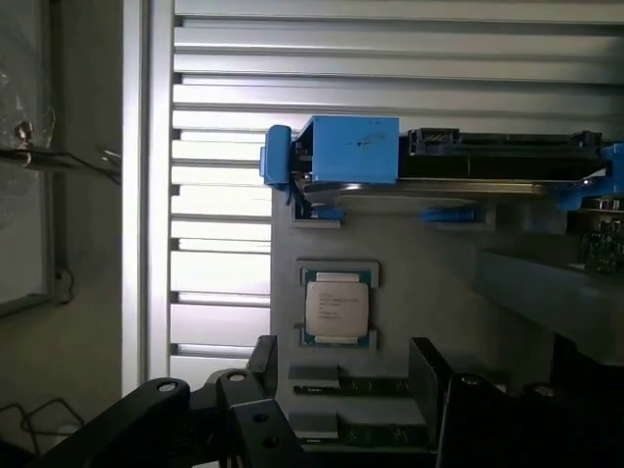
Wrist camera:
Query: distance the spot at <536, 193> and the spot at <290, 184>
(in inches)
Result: That's roughly 3.3 in.
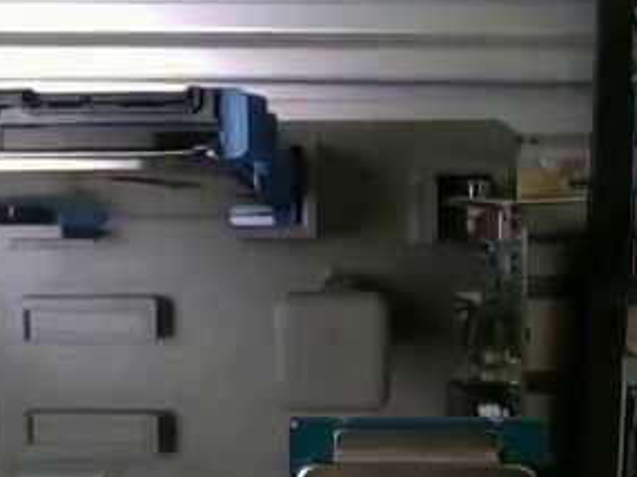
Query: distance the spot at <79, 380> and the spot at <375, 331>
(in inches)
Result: That's roughly 7.2 in.
